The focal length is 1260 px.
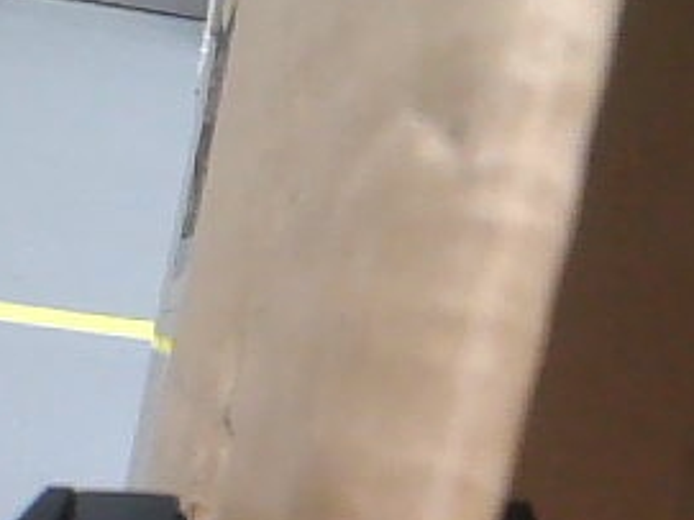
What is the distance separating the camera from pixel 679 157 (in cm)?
35.8

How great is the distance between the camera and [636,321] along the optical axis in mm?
361

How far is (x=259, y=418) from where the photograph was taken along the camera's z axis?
0.11 metres

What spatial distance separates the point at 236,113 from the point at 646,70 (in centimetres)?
20.2

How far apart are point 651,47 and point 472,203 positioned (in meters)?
0.28

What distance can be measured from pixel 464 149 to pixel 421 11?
0.061 ft

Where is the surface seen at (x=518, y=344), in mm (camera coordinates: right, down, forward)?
(10, 5, 77)

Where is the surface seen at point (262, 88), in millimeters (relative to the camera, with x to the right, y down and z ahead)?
(-10, -21, 154)

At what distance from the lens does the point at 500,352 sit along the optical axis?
77 mm

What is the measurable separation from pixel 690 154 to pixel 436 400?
297 millimetres

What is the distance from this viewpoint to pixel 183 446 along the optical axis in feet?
0.47

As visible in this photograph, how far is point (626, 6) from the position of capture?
1.126 feet

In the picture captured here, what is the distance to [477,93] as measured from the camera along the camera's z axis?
8.3 cm

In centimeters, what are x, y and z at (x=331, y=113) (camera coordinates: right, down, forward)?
(-0.1, -1.2, 10.9)

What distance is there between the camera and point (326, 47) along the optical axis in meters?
0.12

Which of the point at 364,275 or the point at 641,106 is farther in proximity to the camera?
the point at 641,106

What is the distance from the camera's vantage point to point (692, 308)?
1.193 feet

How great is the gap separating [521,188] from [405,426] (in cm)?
1.6

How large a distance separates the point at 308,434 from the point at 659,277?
285 millimetres

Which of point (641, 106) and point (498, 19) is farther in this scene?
point (641, 106)
